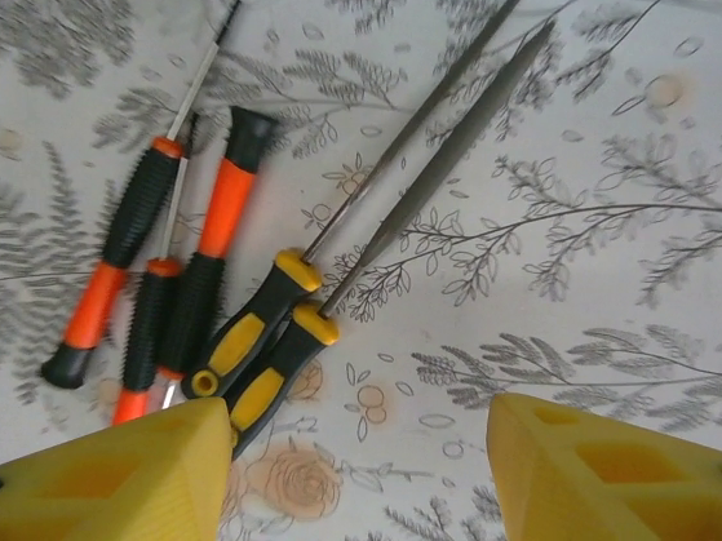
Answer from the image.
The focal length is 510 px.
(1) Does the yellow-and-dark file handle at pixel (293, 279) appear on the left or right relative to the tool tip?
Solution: left
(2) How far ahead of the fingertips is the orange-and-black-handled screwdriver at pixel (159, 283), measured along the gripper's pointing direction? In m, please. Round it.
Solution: 0.07
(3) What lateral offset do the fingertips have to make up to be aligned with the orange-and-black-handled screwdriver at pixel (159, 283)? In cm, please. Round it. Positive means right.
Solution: -6
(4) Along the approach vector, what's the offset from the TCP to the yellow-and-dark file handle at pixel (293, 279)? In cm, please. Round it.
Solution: 7
